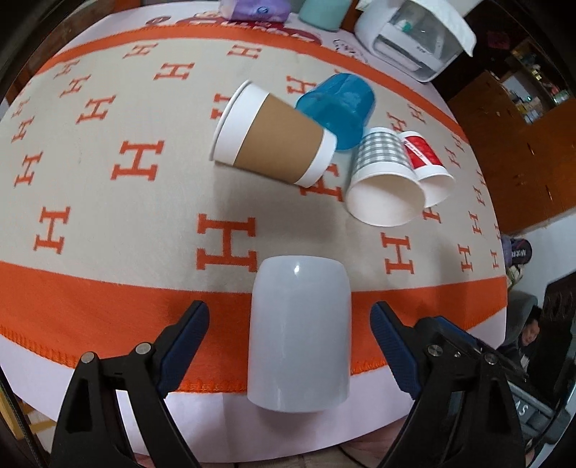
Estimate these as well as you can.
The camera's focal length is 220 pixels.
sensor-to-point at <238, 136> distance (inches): 5.1
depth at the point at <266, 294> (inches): 4.7
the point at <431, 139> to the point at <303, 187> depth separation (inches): 5.0
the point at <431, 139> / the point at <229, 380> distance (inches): 18.7
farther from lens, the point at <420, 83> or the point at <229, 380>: point at <420, 83>
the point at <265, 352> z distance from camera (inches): 4.2
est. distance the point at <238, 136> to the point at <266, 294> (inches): 3.9
